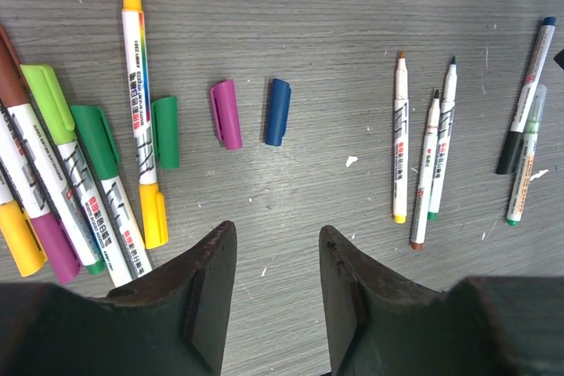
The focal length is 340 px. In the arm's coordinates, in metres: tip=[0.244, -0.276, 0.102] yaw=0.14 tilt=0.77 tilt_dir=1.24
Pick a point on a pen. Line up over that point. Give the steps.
Pen: at (432, 117)
Spot straight below the gripper: (226, 193)
Offset right in the image ≈ 0.167 m
Offset up in the image ≈ 0.050 m
Image right, in the arm's axes = (cos(yaw), sin(yaw)) = (cos(0.14), sin(0.14)) = (0.990, 0.140)
Image up, in the arm's axes = (-sin(yaw), cos(yaw)) = (-0.140, 0.990)
Move = offset right × image right + offset up × image up = 0.167 × (0.990, 0.140) + 0.050 × (-0.140, 0.990) = (0.158, 0.073) m
Goal = tip + move = (0.244, -0.276) + (0.158, 0.073) = (0.402, -0.203) m
Distance to move = √(0.158² + 0.073²) = 0.174 m
Already lined up (within 0.02 m)? 0.174 ≥ 0.02, so no
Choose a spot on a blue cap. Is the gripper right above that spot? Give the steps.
Blue cap: at (280, 89)
Spot straight below the gripper: (226, 193)
Offset right in the image ≈ 0.033 m
Offset up in the image ≈ 0.066 m
Image right, in the arm's axes = (cos(yaw), sin(yaw)) = (cos(0.14), sin(0.14)) = (0.990, 0.140)
Image up, in the arm's axes = (-sin(yaw), cos(yaw)) = (-0.140, 0.990)
Move = offset right × image right + offset up × image up = 0.033 × (0.990, 0.140) + 0.066 × (-0.140, 0.990) = (0.023, 0.070) m
Goal = tip + move = (0.244, -0.276) + (0.023, 0.070) = (0.267, -0.206) m
Distance to move = √(0.023² + 0.070²) = 0.074 m
Lined up (within 0.02 m)? 0.074 ≥ 0.02, so no
